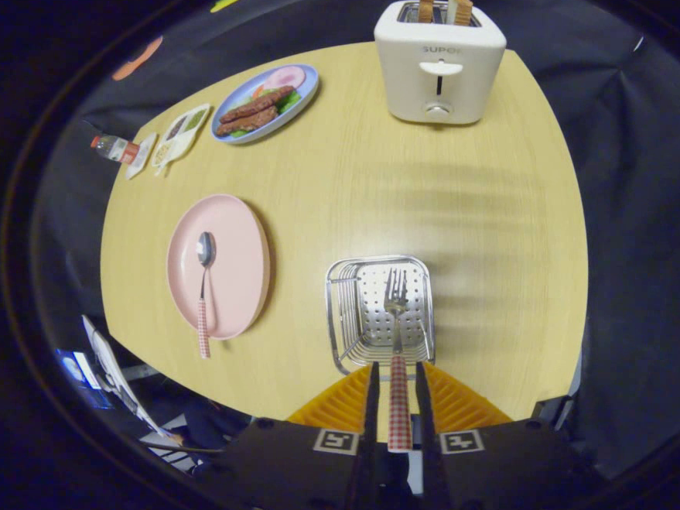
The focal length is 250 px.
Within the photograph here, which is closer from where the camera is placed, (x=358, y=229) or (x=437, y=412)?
(x=437, y=412)

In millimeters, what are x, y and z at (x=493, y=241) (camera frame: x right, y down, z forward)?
(162, -17, 231)

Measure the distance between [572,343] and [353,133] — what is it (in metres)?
0.426

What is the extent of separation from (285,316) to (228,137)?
32.9cm

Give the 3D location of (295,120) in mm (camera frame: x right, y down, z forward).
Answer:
(-85, -235, 331)

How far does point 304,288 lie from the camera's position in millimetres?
287

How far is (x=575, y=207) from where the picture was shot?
0.660ft

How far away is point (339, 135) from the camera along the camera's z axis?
305 millimetres

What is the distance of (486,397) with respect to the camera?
0.207 metres

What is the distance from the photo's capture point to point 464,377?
8.70 inches

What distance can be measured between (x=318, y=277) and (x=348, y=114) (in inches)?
10.36

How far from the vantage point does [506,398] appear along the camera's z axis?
0.199 m

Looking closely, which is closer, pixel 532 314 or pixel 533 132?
pixel 532 314

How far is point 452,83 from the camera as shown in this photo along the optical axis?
168 mm

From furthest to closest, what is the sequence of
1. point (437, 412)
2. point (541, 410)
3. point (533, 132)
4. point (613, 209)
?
point (613, 209), point (533, 132), point (541, 410), point (437, 412)

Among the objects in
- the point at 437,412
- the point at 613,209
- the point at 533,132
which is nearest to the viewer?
the point at 437,412

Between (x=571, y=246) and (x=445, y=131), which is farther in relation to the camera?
(x=445, y=131)

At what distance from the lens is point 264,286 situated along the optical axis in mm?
282

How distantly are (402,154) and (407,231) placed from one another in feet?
0.373

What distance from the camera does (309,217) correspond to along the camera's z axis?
296 millimetres

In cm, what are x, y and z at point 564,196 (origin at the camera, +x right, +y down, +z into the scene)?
(27.2, -9.0, 20.8)

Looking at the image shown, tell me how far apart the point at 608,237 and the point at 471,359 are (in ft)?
1.997

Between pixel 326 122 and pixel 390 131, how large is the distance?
0.320 feet
